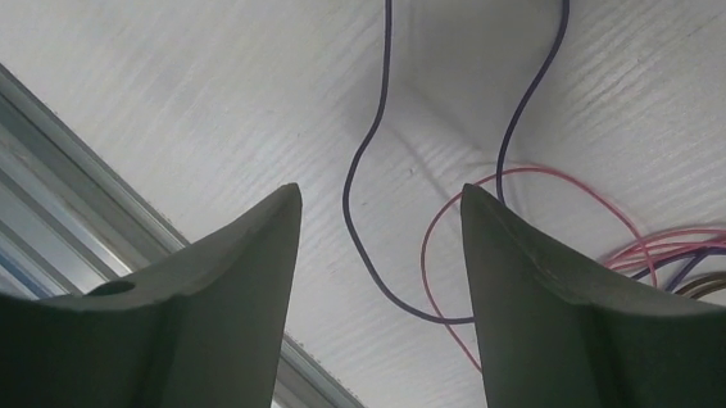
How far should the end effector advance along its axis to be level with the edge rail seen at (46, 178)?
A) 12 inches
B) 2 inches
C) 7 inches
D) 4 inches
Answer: B)
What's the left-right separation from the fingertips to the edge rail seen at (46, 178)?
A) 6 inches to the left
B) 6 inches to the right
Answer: A)
